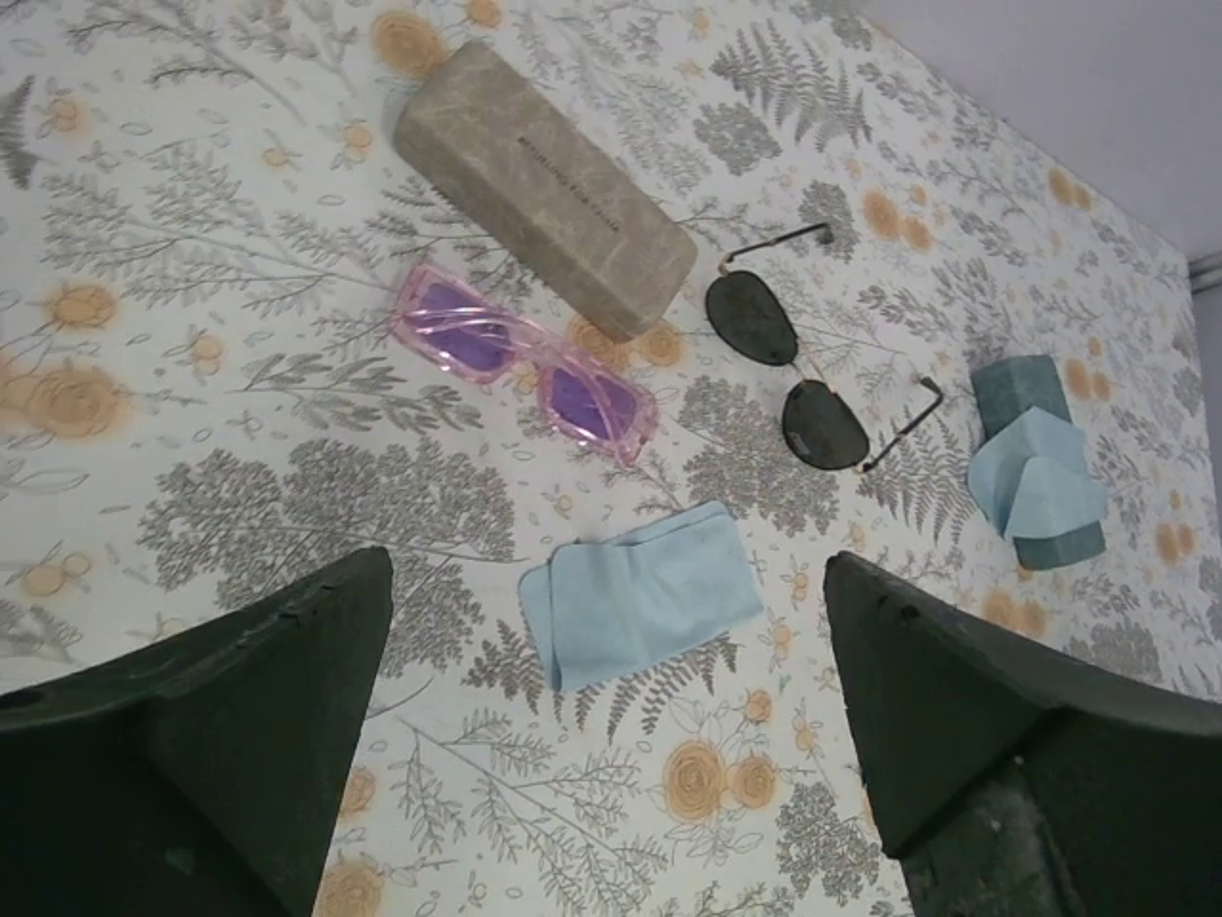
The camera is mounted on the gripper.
For the light-blue cloth at [625, 602], the width is 7 cm.
The floral-printed table covering is at a depth of 31 cm.
